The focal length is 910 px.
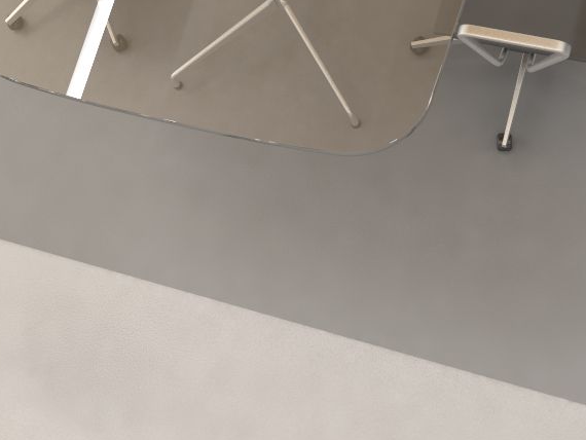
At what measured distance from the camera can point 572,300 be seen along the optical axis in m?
2.71

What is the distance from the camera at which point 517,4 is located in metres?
2.50

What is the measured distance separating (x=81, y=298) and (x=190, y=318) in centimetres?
40

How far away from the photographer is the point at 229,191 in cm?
303

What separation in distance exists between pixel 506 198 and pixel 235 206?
2.86ft

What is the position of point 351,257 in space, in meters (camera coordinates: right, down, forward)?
(0.18, 0.12, 2.89)

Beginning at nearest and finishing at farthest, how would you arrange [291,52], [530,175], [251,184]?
[291,52]
[530,175]
[251,184]

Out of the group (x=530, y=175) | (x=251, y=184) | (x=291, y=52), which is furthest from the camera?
(x=251, y=184)

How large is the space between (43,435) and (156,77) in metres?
1.33

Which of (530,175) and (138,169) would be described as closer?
(530,175)

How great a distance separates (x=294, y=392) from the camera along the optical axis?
2.85 m

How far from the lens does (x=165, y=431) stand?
291 cm

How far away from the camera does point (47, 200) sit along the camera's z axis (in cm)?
318

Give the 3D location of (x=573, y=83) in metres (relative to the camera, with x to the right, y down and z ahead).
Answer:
(0.88, -0.43, 2.85)

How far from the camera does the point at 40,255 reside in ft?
10.3

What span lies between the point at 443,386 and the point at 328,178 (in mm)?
750

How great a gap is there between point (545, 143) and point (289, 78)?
3.18 feet

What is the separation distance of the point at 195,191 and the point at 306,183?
0.38m

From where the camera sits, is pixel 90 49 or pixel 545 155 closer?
pixel 90 49

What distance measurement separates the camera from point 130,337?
3006 mm

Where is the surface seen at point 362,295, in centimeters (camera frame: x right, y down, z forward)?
(22, 24, 286)

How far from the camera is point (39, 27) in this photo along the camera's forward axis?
8.16 ft

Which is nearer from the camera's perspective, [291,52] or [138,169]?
[291,52]
